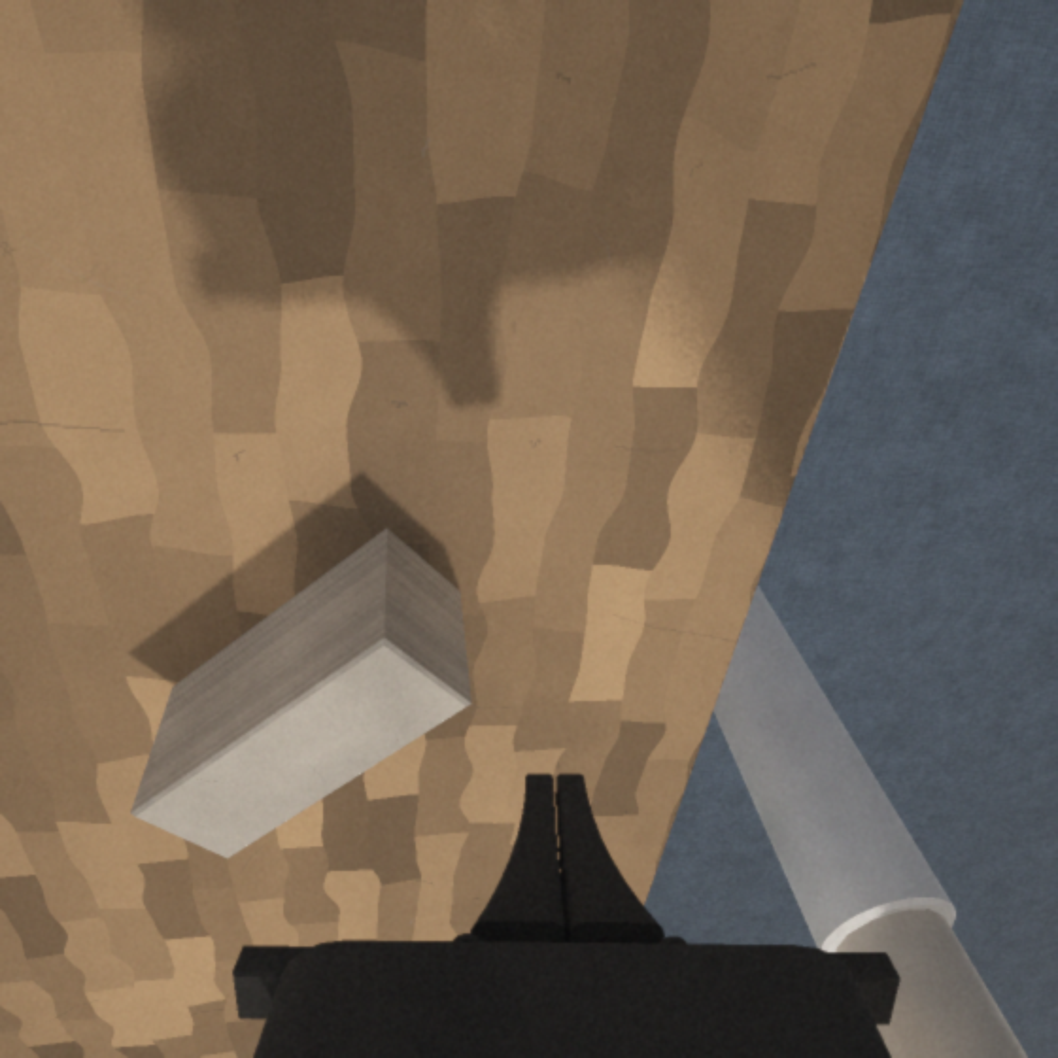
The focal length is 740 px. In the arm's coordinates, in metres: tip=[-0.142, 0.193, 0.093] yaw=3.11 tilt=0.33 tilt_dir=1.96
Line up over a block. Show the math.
Block: at (308, 699)
Where the gripper would land: (501, 517)
Gap right in the image ≈ -0.066 m
Gap up in the image ≈ -0.022 m
Image right, in the arm's axes = (cos(yaw), sin(yaw)) = (cos(3.11), sin(3.11)) = (-1.000, 0.032)
Image up, in the arm's axes = (-sin(yaw), cos(yaw)) = (-0.032, -1.000)
Move = gap right × image right + gap up × image up = -0.066 × (-1.000, 0.032) + (-0.022) × (-0.032, -1.000) = (0.067, 0.020) m
Goal = tip + move = (-0.142, 0.193) + (0.067, 0.020) = (-0.075, 0.213) m
Distance to move = √(0.067² + 0.020²) = 0.070 m
Lined up to begin with (within 0.02 m)? 0.070 ≥ 0.02, so no
